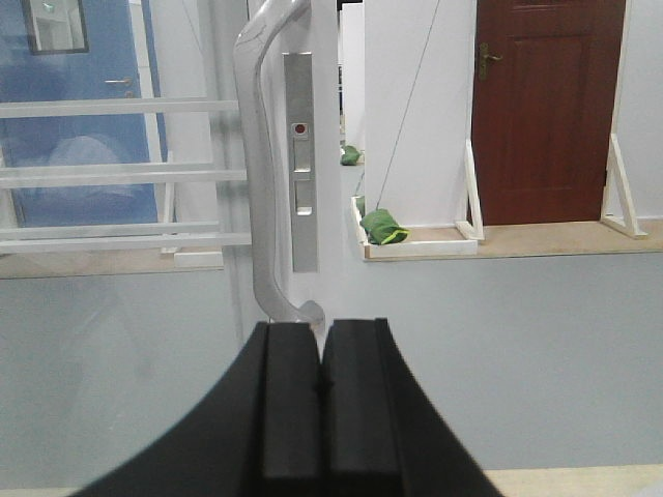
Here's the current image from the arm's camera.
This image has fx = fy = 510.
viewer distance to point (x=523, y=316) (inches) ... 82.9
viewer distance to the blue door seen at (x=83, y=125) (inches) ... 20.4
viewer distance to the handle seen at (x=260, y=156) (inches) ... 17.1
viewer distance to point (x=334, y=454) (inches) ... 3.0
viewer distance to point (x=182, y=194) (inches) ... 20.5
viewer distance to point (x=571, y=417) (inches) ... 58.9
